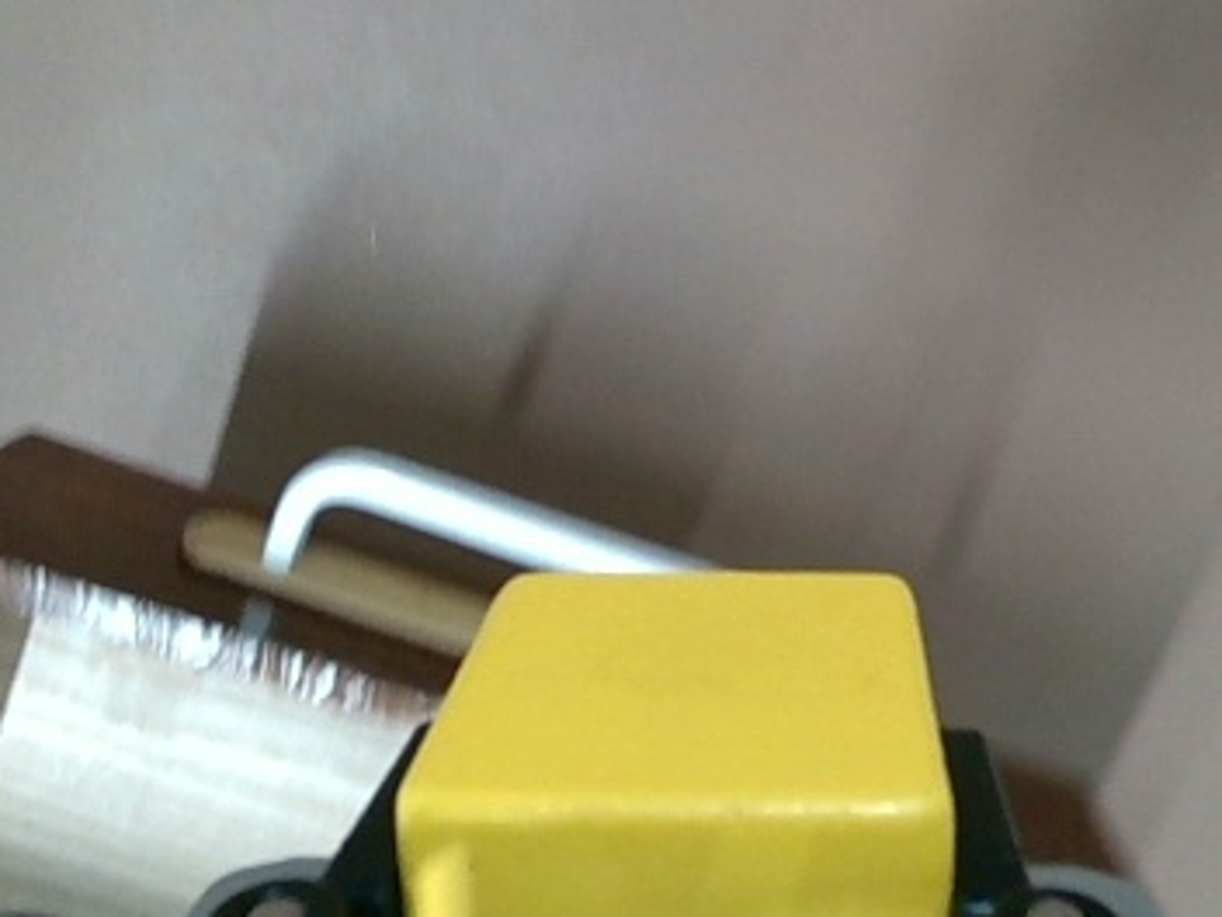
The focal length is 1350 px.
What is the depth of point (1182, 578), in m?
0.510
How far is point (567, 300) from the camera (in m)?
0.484
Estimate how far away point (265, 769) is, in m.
0.400
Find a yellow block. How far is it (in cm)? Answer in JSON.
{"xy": [675, 804], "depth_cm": 12.1}
